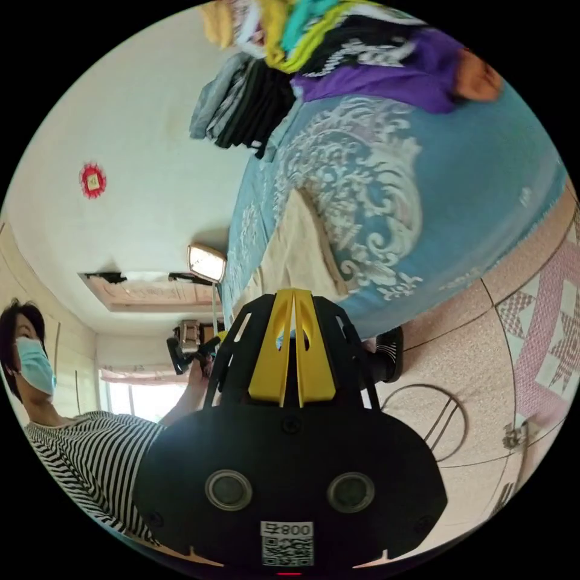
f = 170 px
Query: Range to the surface at (289, 269) in mm?
Result: 362
Query: Say how much deeper the surface at (338, 179) sits than the surface at (371, 245). In mm, please.
Result: 41
Query: Say which is more distant from the camera: the surface at (274, 197) or the surface at (347, 266).
Result: surface at (274, 197)
Query: How far does the surface at (388, 410) lie from the point of view of this shot in mm?
Result: 673
Query: What's the distance to the surface at (153, 202) from the camera position in mm?
Result: 888
Query: Checking: how far is the surface at (388, 410) from the surface at (338, 179) in mm?
Result: 992
Query: What's the 3D distance the surface at (371, 245) to the surface at (289, 269) in mm?
Result: 198
